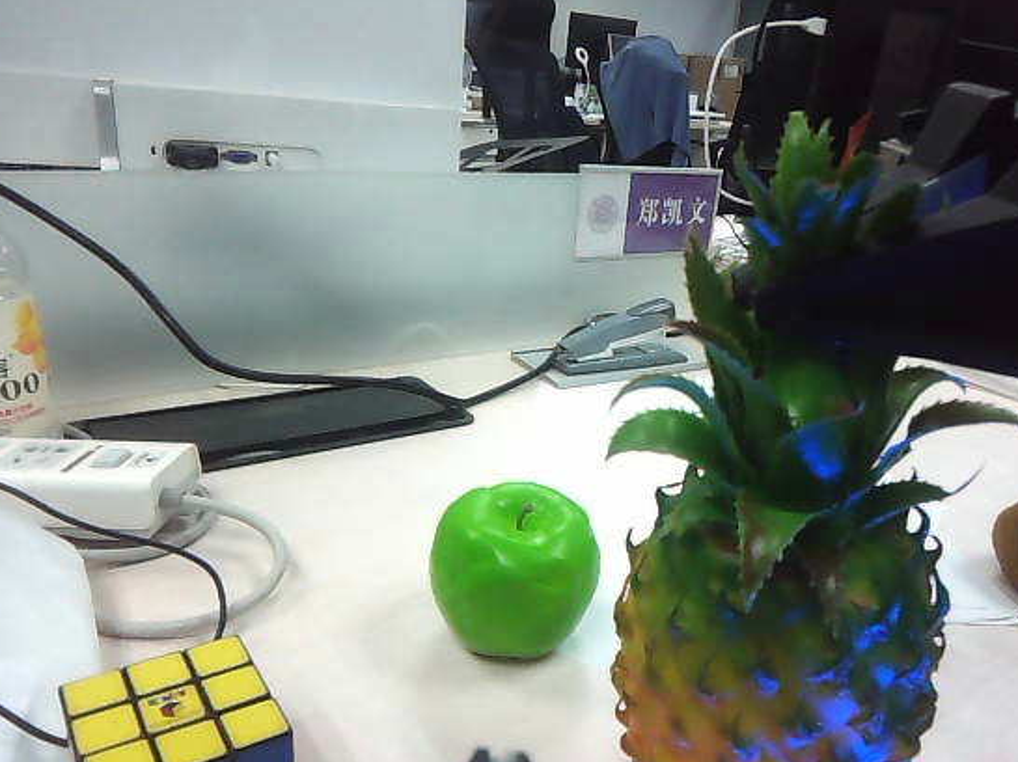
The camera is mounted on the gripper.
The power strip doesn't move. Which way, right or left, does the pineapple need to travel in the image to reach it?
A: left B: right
A: left
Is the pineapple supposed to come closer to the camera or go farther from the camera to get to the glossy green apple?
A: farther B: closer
A: farther
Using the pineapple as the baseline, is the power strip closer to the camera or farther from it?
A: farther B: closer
A: farther
